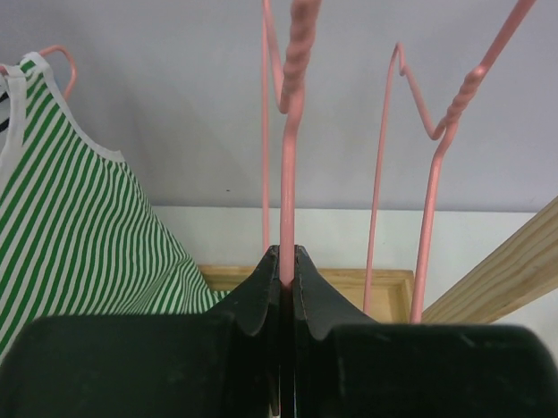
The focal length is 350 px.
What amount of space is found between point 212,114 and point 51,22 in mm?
213

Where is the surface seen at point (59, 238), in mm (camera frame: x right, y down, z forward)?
(-187, 25, 298)

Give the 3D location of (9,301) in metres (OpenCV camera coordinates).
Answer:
(-0.197, 0.068, 0.255)

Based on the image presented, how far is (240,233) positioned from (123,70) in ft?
1.097

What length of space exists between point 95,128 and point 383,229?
0.527m

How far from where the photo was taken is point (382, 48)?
1.382 ft

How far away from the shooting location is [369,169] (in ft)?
1.995

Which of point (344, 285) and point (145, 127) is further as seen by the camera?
point (344, 285)

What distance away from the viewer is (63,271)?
11.67 inches

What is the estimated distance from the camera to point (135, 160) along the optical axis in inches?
23.76

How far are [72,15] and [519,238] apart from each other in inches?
19.98

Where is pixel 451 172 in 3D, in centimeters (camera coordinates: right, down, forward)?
(30.5, -6.4, 61.1)

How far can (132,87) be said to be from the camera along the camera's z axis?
478 millimetres

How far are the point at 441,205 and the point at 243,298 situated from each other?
694mm

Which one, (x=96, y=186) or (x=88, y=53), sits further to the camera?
(x=88, y=53)

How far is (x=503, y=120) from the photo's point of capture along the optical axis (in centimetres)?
50.9

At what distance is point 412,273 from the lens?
22.30 inches

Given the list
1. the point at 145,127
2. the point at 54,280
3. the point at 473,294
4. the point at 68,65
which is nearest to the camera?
the point at 54,280

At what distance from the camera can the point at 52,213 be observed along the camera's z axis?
293 millimetres

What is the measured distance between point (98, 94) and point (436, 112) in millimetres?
481

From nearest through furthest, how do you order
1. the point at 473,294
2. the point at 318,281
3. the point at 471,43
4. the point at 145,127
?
the point at 318,281 → the point at 473,294 → the point at 471,43 → the point at 145,127

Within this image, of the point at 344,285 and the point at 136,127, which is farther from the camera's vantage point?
the point at 344,285

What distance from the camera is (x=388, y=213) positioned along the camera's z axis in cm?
68.6
